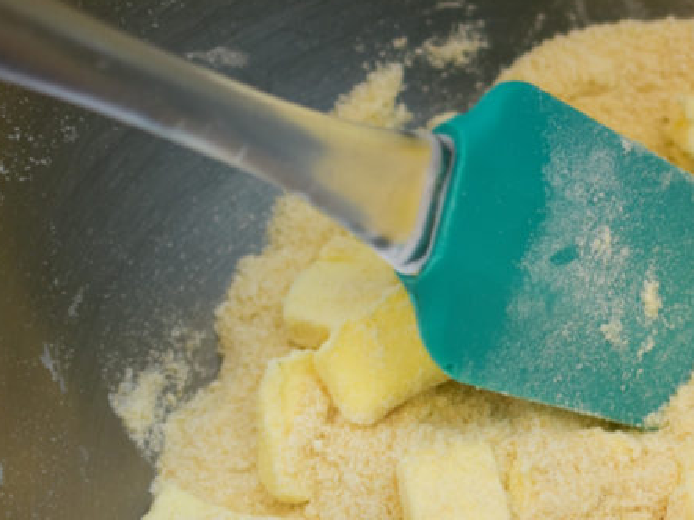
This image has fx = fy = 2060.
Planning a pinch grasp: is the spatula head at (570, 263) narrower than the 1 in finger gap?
Nope
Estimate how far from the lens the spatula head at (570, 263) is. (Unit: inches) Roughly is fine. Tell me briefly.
13 in.
